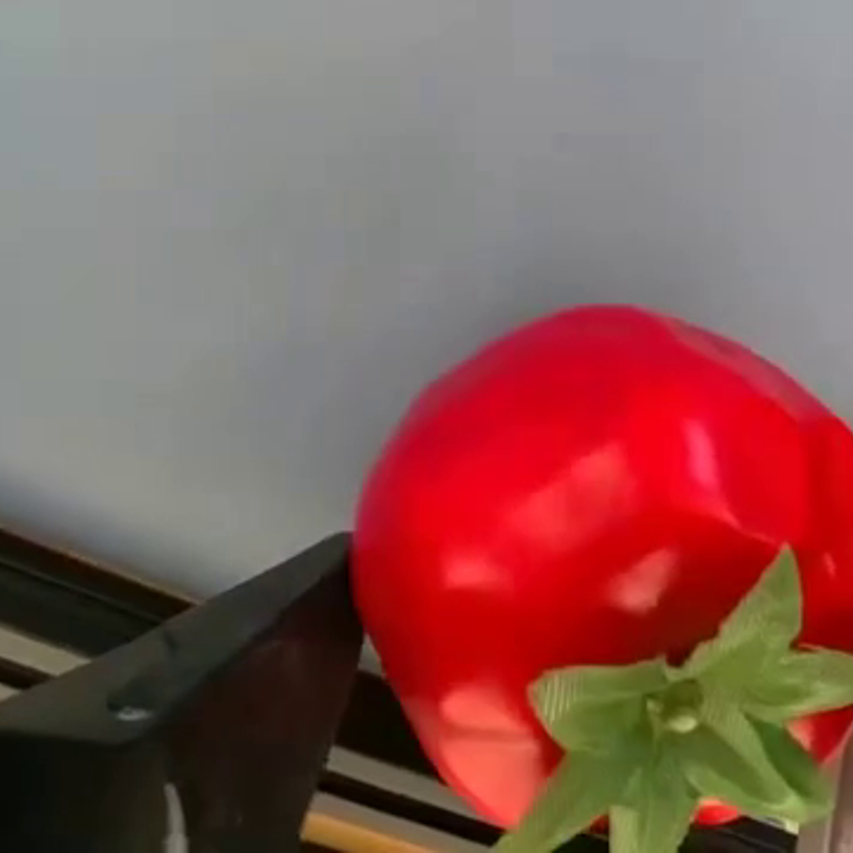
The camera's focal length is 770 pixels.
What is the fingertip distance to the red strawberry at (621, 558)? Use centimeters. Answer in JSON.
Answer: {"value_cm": 3.3}
